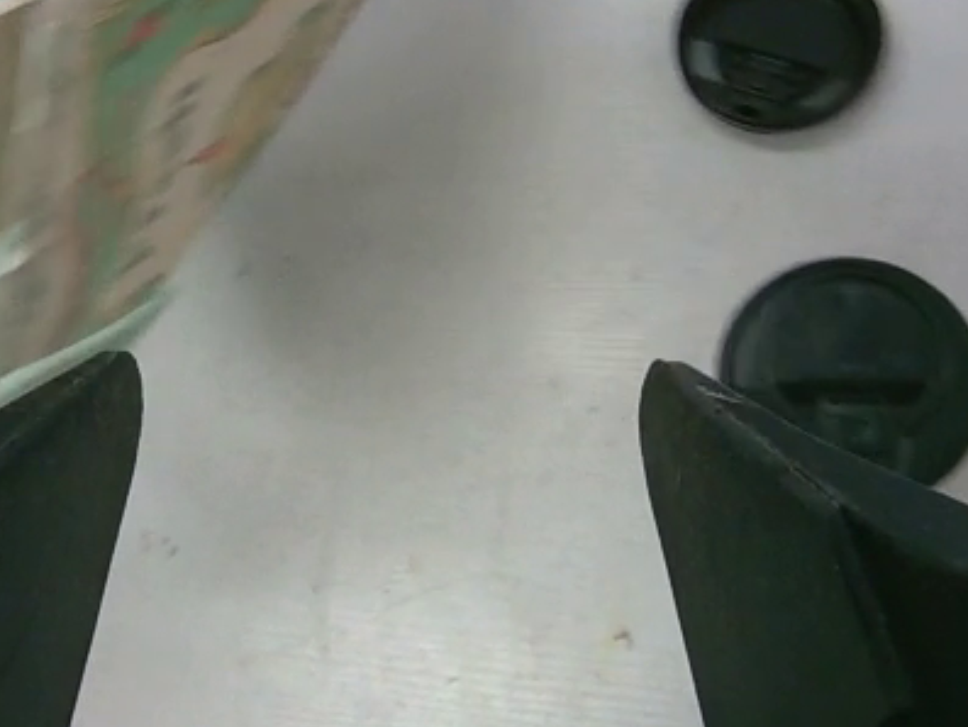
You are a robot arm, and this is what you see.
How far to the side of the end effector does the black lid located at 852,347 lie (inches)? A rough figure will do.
6 right

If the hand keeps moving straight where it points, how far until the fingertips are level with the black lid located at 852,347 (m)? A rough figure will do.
0.11

